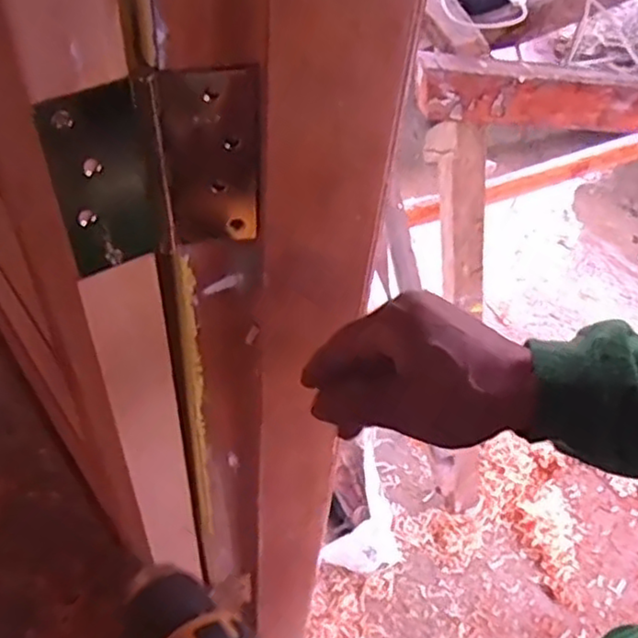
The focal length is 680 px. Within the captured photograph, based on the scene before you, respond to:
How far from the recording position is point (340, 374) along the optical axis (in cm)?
37.0

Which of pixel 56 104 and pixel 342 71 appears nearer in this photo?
pixel 56 104

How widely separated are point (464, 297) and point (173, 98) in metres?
0.666

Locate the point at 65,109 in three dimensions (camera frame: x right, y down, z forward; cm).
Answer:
(-10.4, -8.6, 28.1)

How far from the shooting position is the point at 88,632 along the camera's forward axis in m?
1.107

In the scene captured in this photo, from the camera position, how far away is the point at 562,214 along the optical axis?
2007mm

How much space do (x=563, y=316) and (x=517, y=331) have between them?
15.4cm

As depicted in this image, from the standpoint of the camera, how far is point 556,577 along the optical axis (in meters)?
1.292

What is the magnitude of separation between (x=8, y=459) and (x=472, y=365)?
1169 millimetres

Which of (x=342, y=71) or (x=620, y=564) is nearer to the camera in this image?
(x=342, y=71)

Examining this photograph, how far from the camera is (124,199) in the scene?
0.326 m

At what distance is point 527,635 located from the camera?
1.216 meters

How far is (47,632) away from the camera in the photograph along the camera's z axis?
1090 millimetres

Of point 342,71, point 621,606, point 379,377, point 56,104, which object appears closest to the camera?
point 56,104

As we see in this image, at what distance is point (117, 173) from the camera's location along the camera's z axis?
0.315 metres

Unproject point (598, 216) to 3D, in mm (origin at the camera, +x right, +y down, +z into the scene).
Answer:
(839, -307, 2038)

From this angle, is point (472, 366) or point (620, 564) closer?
point (472, 366)

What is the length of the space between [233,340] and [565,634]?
1076mm

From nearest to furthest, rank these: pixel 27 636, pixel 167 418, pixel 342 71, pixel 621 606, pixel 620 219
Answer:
pixel 342 71, pixel 167 418, pixel 27 636, pixel 621 606, pixel 620 219

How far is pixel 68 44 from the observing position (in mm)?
263

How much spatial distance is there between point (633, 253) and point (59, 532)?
163.2 centimetres

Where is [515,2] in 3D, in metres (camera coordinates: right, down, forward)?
(0.197, -0.317, 0.682)

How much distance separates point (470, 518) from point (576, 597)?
23.3 cm
